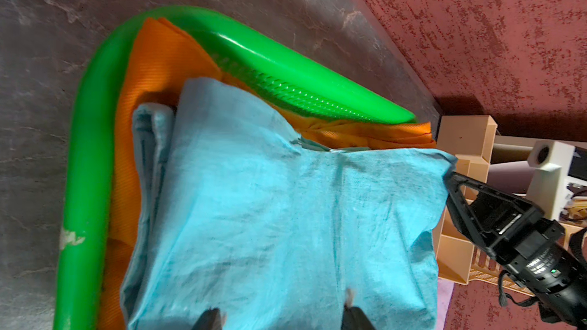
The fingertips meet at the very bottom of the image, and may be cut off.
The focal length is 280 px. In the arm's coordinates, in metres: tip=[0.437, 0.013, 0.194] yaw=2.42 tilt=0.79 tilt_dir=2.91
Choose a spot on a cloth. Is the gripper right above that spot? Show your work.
Cloth: at (281, 223)
Spot straight below the gripper: (210, 264)
Offset right in the image: about 0.048 m
Offset up in the image: about 0.008 m
Image right, in the arm's axes = (cos(yaw), sin(yaw)) = (cos(2.42), sin(2.42)) = (-0.751, 0.661)
Image up, in the arm's axes = (-sin(yaw), cos(yaw)) = (-0.661, -0.751)
Move = offset right * image right + offset up * image up = 0.048 * (-0.751, 0.661) + 0.008 * (-0.661, -0.751) = (-0.041, 0.026) m
Goal = tip + move = (0.437, 0.013) + (-0.041, 0.026) = (0.396, 0.039) m
Length of the move = sqrt((-0.041)^2 + 0.026^2) = 0.049 m
Lined up (within 0.02 m)? 0.049 >= 0.02, so no
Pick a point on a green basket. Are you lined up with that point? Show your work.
Green basket: at (286, 78)
Spot straight below the gripper: (210, 264)
Offset right in the image: about 0.084 m
Offset up in the image: about 0.095 m
Image right, in the arm's axes = (cos(yaw), sin(yaw)) = (cos(2.42), sin(2.42)) = (-0.751, 0.661)
Image up, in the arm's axes = (-sin(yaw), cos(yaw)) = (-0.661, -0.751)
Move = offset right * image right + offset up * image up = 0.084 * (-0.751, 0.661) + 0.095 * (-0.661, -0.751) = (-0.126, -0.016) m
Goal = tip + move = (0.437, 0.013) + (-0.126, -0.016) = (0.311, -0.003) m
Length of the move = sqrt((-0.126)^2 + (-0.016)^2) = 0.127 m
Lined up (within 0.02 m)? 0.127 >= 0.02, so no
